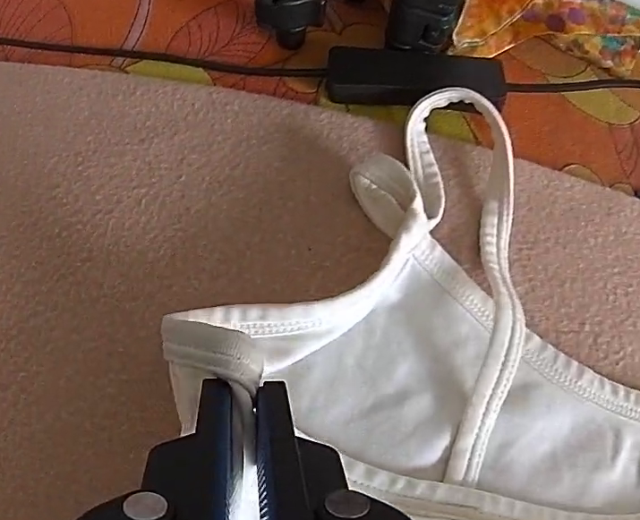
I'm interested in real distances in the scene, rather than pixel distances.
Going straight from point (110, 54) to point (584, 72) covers 0.207 m.
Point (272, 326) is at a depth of 0.133 m.
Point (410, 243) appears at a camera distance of 0.162 m.
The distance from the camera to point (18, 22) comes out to 0.216 m.
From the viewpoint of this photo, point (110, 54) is 0.208 m away.
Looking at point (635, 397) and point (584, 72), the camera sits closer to point (635, 397).
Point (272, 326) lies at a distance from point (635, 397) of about 0.123 m.
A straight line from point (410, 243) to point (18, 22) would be 0.207 m long.
